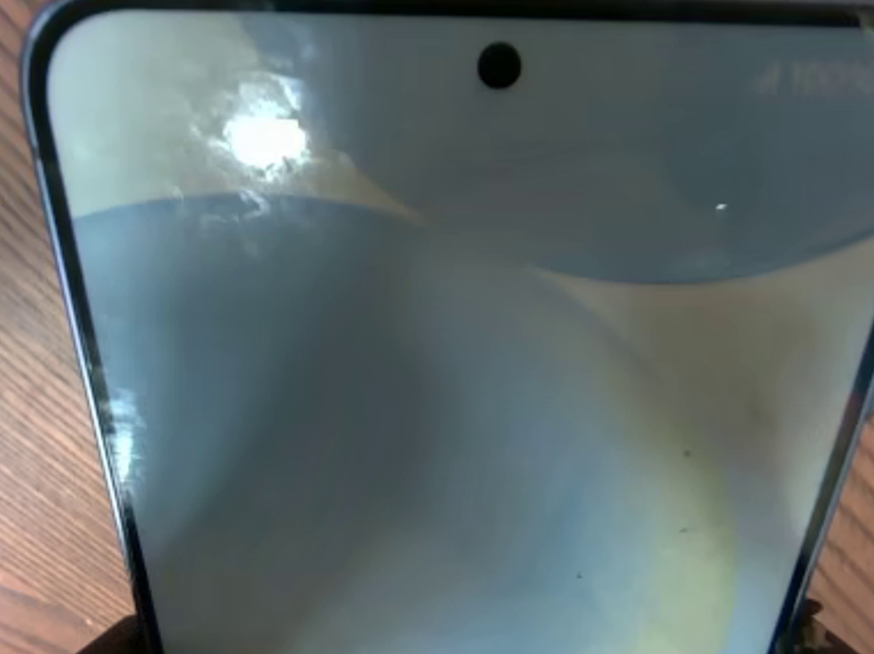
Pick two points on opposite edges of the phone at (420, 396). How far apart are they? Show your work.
Actual span: about 7.6 cm
Opposite edges: (89, 398), (867, 395)
Span in pixels = sqrt((867 - 89)^2 + (398 - 395)^2) = 778 px
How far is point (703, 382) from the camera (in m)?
0.072
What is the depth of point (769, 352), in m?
0.070
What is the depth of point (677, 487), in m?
0.077
